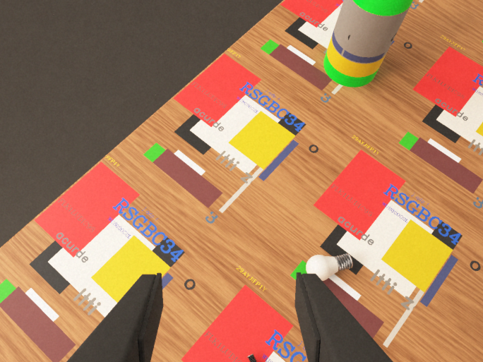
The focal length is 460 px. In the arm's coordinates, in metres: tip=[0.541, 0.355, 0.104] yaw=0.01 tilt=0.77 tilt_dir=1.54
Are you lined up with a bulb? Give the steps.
Bulb: at (328, 264)
Where the gripper would land if it went straight down: (219, 345)
Error right in the picture: about 0.082 m
Error up in the picture: about 0.055 m
Picture right, in the arm's axes = (cos(yaw), sin(yaw)) = (cos(0.01), sin(0.01)) = (1.000, 0.010)
Picture up, in the arm's axes = (-sin(yaw), cos(yaw)) = (-0.010, 1.000)
Move = error right * picture right + error up * picture up = 0.082 * (1.000, 0.010) + 0.055 * (-0.010, 1.000) = (0.081, 0.056) m
New position = tip + move = (0.541, 0.355) + (0.081, 0.056) = (0.622, 0.411) m
Length of the move = sqrt(0.081^2 + 0.056^2) = 0.098 m
Lined up (within 0.02 m)? 0.098 >= 0.02, so no
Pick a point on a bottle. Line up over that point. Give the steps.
Bottle: at (362, 39)
Where the gripper would land if it went straight down: (219, 345)
Error right in the picture: about 0.116 m
Error up in the picture: about 0.236 m
Picture right, in the arm's axes = (cos(yaw), sin(yaw)) = (cos(0.01), sin(0.01)) = (1.000, 0.010)
Picture up, in the arm's axes = (-sin(yaw), cos(yaw)) = (-0.010, 1.000)
Move = error right * picture right + error up * picture up = 0.116 * (1.000, 0.010) + 0.236 * (-0.010, 1.000) = (0.114, 0.237) m
New position = tip + move = (0.541, 0.355) + (0.114, 0.237) = (0.655, 0.592) m
Length of the move = sqrt(0.114^2 + 0.237^2) = 0.263 m
Lined up already (within 0.02 m)? 0.263 >= 0.02, so no
